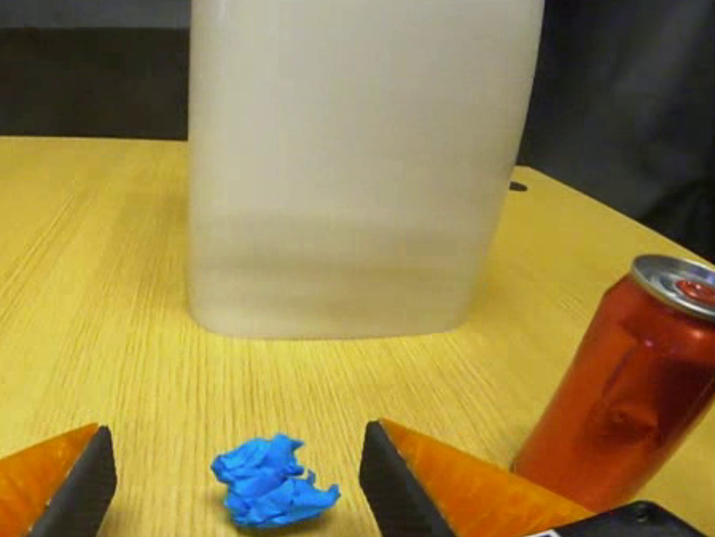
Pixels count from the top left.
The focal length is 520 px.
The estimated depth of the white plastic bin near (349, 123) from the camera is 21.8 centimeters.
From the lens, the blue crumpled paper near (269, 483) is about 15.5 centimeters away.
Looking through the camera, point (204, 139) is about 21.5 centimeters away.
The straight-line distance between the blue crumpled paper near (269, 483) and point (511, 341) is 20.2 centimeters.
In this photo, of point (129, 85) and the red pop can near (636, 378), the more distant one is point (129, 85).
